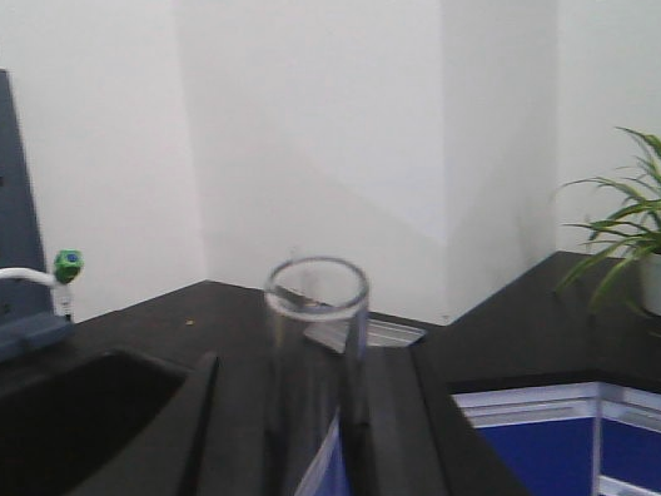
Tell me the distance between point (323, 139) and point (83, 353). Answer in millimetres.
641
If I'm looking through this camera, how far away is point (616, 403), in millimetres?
1058
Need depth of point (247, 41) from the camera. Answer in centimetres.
136.0
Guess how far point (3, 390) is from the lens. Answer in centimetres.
104.0
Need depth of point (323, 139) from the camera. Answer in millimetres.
1300
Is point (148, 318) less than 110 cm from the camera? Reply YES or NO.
NO
